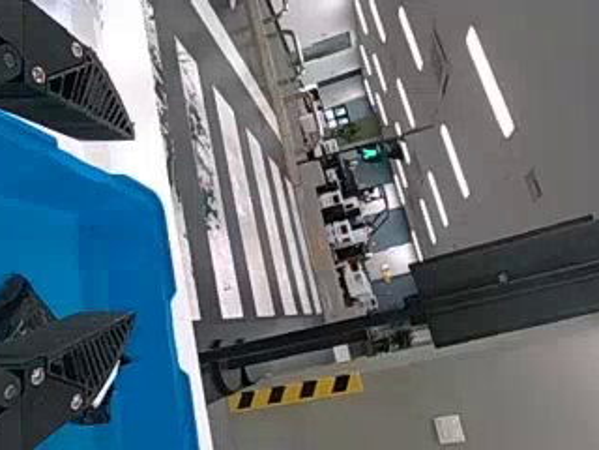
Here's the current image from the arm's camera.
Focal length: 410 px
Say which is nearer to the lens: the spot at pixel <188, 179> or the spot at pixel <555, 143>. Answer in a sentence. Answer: Of the spot at pixel <555, 143> and the spot at pixel <188, 179>, the one nearer the lens is the spot at pixel <188, 179>.
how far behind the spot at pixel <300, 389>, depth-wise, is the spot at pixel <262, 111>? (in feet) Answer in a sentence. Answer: Seen from the camera, the spot at pixel <262, 111> lies further off than the spot at pixel <300, 389> by about 12.7 feet.
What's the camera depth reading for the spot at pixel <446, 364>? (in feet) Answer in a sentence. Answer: Judging by eye, the spot at pixel <446, 364> is 7.1 feet from the camera.
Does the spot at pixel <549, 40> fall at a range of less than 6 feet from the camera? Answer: nope
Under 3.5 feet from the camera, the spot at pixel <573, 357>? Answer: nope
